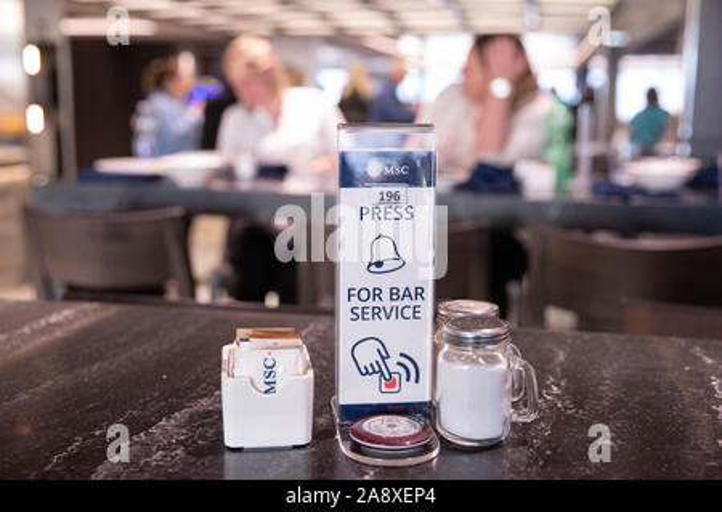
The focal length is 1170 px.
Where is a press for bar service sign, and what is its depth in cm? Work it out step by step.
Location: (385, 272)
Edges: (382, 413), (389, 127)
Size in pixels = √((389 − 382)² + (413 − 127)²) = 286 px
Real size ≈ 18.6 cm
Depth = focal length × real size ÷ size in pixels = 1170 × 18.6 ÷ 286 = 76.1 cm
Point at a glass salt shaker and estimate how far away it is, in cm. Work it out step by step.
Location: (482, 382)
Edges: (478, 316), (485, 445)
Size in pixels = √((485 − 478)² + (445 − 316)²) = 129 px
Real size ≈ 8.3 cm
Depth = focal length × real size ÷ size in pixels = 1170 × 8.3 ÷ 129 = 75.3 cm
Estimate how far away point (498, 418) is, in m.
0.75
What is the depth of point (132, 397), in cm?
84.0
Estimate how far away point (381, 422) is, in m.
0.76
